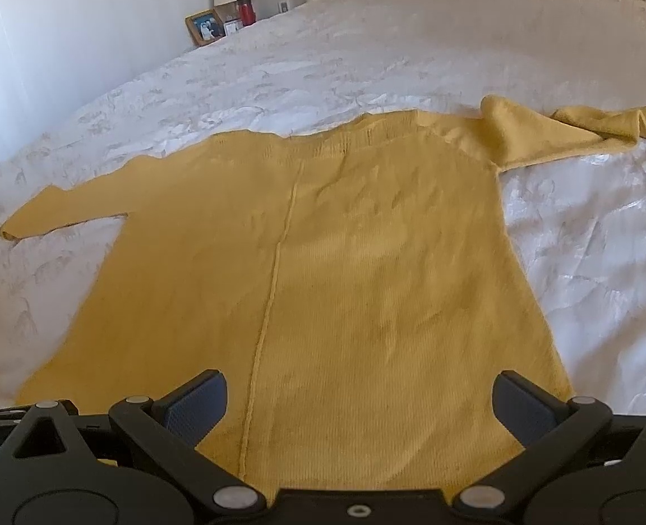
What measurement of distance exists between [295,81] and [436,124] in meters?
0.30

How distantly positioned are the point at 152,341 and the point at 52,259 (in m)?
0.22

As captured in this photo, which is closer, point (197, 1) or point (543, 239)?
point (543, 239)

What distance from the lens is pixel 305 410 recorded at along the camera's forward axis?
0.22 metres

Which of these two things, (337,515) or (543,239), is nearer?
(337,515)

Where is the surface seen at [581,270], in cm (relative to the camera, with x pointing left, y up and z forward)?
(-18.0, -0.4, 25.0)

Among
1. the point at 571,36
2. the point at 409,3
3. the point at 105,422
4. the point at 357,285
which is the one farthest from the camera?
the point at 409,3

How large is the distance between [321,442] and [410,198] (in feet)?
0.72

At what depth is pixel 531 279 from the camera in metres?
0.26

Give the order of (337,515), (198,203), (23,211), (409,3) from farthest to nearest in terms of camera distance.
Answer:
(409,3), (23,211), (198,203), (337,515)

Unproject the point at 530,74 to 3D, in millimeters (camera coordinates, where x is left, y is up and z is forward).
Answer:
(-317, 300, 545)

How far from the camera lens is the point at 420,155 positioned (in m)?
0.40

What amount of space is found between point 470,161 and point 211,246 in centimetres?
25.5

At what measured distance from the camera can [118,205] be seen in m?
0.45

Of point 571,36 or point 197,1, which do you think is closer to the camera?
point 571,36

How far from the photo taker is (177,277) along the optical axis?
32.5 cm

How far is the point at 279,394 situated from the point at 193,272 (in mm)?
141

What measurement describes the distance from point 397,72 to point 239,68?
360 millimetres

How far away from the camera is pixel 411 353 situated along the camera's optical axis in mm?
234

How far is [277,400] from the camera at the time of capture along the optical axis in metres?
0.23

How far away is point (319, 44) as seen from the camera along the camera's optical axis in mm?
836

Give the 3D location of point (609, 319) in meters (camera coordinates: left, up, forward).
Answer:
(-0.179, -0.035, 0.214)

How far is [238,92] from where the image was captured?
66.1cm
